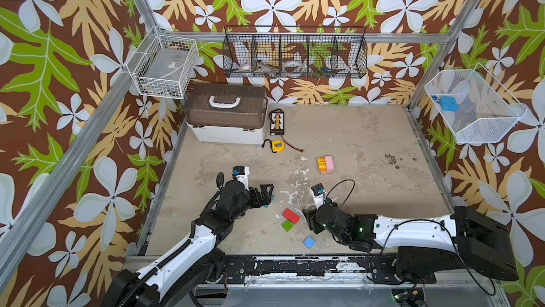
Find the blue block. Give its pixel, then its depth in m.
(309, 242), 0.808 m
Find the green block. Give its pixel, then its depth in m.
(288, 225), 0.848 m
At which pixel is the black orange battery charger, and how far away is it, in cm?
(276, 121), 114.2 cm
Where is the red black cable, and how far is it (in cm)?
(300, 150), 105.1 cm
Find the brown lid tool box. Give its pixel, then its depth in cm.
(226, 120), 96.6 cm
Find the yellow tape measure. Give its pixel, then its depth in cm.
(278, 146), 104.2 cm
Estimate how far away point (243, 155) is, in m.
1.039
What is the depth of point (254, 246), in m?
0.811
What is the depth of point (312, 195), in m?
0.734
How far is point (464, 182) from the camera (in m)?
0.890
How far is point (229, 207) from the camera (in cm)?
64.8
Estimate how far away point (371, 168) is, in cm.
99.9
